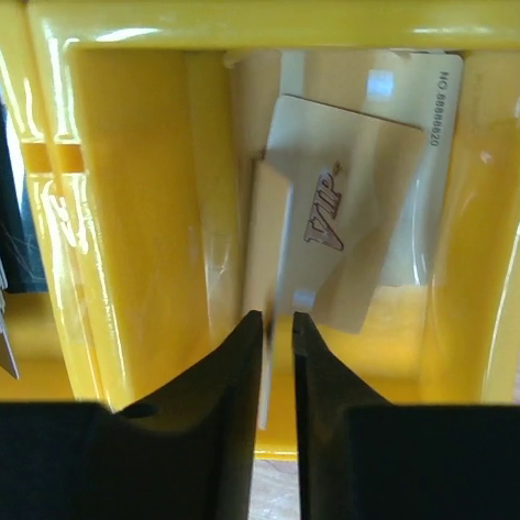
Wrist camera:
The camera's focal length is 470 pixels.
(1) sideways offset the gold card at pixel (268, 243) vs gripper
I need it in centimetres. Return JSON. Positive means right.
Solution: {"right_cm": -0.5}
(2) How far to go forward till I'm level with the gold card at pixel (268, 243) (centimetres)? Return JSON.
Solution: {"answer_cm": 3.3}
